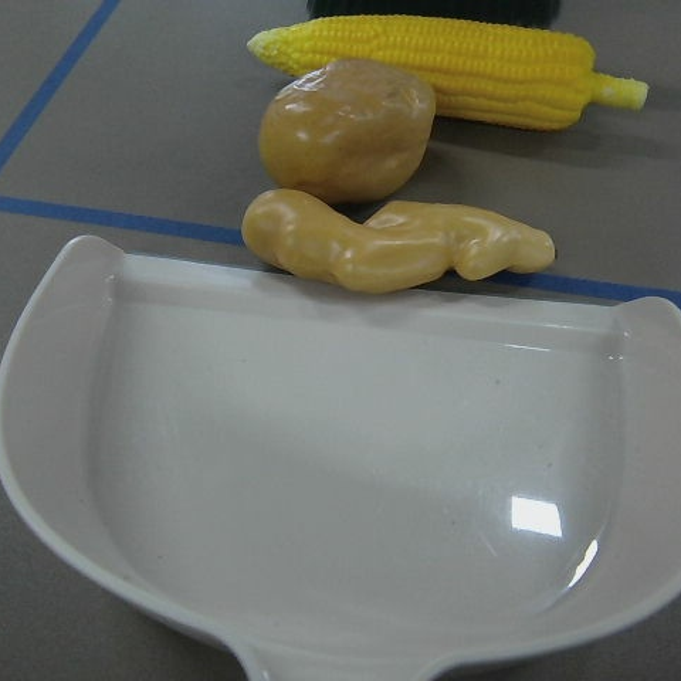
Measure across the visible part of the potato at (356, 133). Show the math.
Real size ≈ 7.5 cm
Opposite edges: (270, 104), (424, 156)
Size in the image = √((424 − 270)² + (156 − 104)²) = 163 px
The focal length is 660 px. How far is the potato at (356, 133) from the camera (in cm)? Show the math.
Depth = focal length × real size / size in the image = 660 × 7.5 / 163 = 30.4 cm
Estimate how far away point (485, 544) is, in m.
0.221
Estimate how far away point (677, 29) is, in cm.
43.8
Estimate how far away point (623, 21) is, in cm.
44.0
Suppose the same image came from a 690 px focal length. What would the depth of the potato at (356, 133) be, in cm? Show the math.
Depth = focal length × real size / size in the image = 690 × 7.5 / 163 = 31.7 cm
